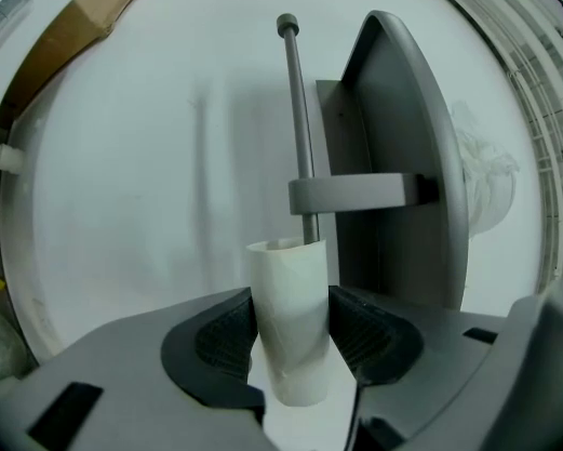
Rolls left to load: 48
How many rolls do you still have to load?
48 rolls
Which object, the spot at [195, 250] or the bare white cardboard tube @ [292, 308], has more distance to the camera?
The spot at [195, 250]
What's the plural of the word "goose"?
Geese
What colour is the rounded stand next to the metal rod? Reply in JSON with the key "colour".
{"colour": "grey"}
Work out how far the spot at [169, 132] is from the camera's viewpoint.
170 mm
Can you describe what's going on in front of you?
I'm gripping a white cylinder between my two fingers, with a grey metal rod lined up at its open end. The rod passes by a grey arm attached to a grey stand, all over a white surface. There's a brown cardboard-like object in one corner and a wire rack along the opposite side.
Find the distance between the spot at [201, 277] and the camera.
179 mm
